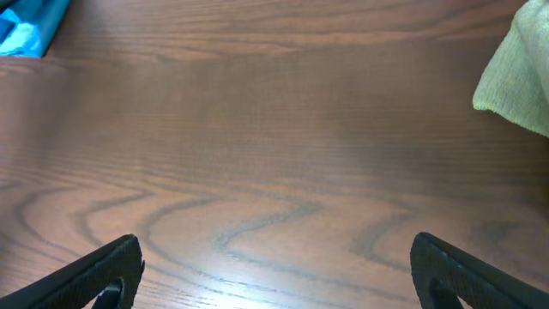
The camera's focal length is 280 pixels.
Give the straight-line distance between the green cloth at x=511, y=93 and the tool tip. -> Around 10.5 inches to the green cloth at x=511, y=93.
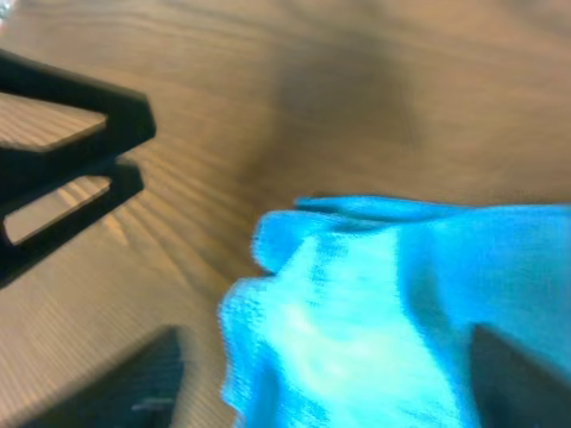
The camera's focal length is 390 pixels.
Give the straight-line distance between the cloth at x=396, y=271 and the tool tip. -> Around 3.1 inches to the cloth at x=396, y=271.
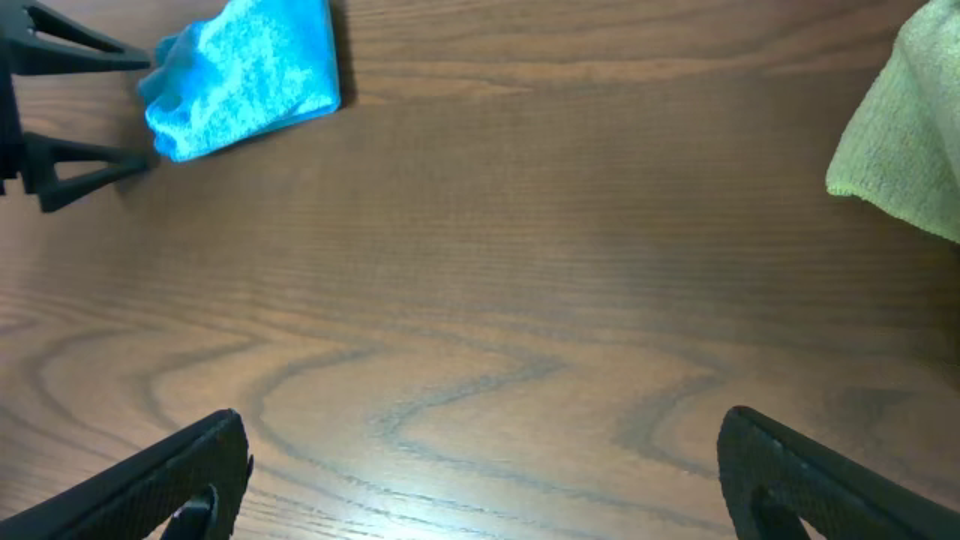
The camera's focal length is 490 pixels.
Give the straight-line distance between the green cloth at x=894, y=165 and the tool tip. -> Around 10.5 inches to the green cloth at x=894, y=165.
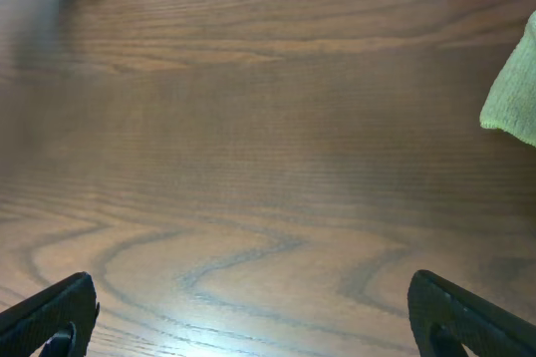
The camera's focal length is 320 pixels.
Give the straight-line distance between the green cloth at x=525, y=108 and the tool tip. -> Around 10.5 inches to the green cloth at x=525, y=108.
